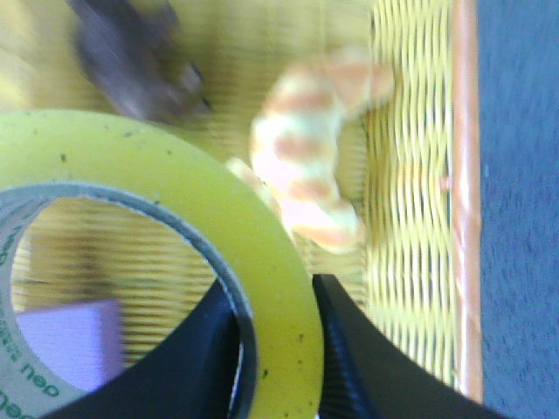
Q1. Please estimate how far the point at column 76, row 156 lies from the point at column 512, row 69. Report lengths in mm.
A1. They're about 293 millimetres apart.

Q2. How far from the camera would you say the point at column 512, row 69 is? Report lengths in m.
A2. The depth is 0.287 metres.

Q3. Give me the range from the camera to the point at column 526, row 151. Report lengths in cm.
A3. It's 28.5 centimetres away.

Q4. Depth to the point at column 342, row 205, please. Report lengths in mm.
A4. Around 242 millimetres.

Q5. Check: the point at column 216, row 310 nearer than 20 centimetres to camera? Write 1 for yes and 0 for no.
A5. 1

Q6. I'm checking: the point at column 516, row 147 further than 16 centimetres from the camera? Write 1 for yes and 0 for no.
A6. 1

